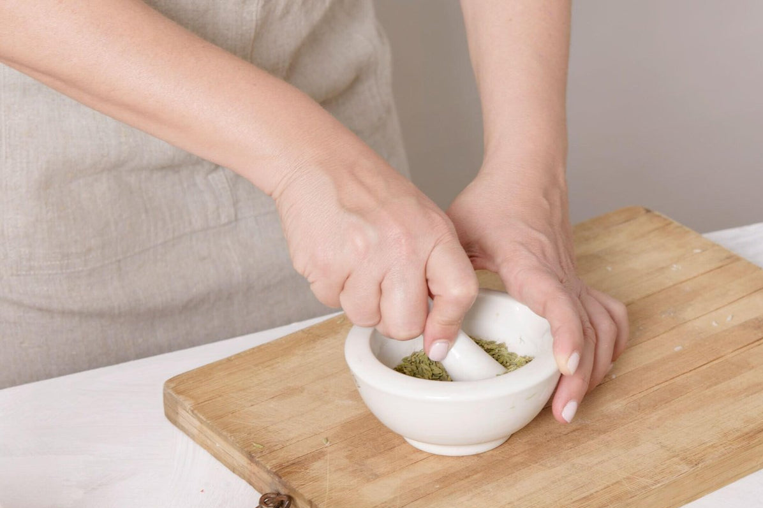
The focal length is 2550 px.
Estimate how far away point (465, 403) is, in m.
1.260
